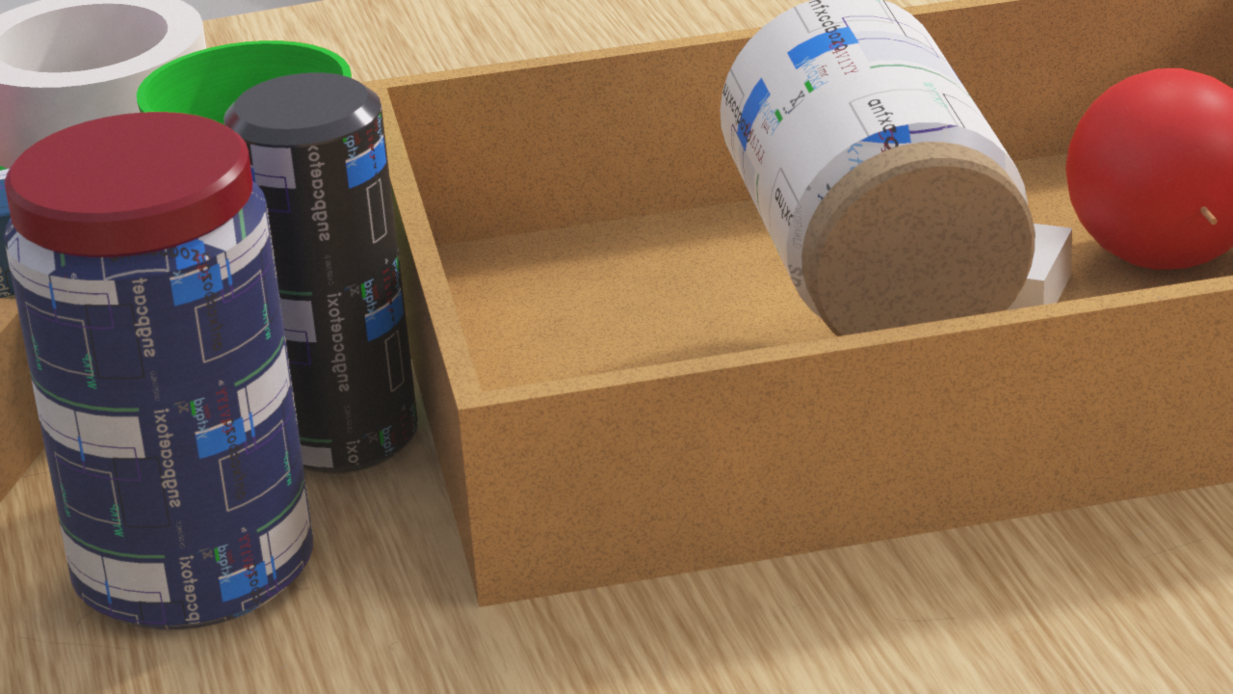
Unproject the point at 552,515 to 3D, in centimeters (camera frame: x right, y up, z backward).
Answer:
(-2.1, -5.4, -87.3)

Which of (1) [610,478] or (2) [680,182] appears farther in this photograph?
(2) [680,182]

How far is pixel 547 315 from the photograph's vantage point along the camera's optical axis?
3.431 feet

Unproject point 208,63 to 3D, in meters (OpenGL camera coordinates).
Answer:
(-0.155, 0.108, -1.033)

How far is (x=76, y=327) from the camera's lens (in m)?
0.825

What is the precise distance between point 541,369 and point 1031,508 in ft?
0.654

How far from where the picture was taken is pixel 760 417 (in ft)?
2.858

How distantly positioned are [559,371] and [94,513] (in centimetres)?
21.0

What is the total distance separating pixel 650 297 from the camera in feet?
3.455

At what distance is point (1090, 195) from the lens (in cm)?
101.8

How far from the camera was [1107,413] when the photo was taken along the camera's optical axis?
35.32 inches

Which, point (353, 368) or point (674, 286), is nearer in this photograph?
point (353, 368)

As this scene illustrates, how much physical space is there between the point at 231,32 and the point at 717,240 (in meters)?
0.338

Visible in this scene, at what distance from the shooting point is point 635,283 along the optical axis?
1064 millimetres

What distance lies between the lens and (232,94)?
1041 mm

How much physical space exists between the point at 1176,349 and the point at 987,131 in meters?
0.097

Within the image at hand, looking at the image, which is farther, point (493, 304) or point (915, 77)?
point (493, 304)

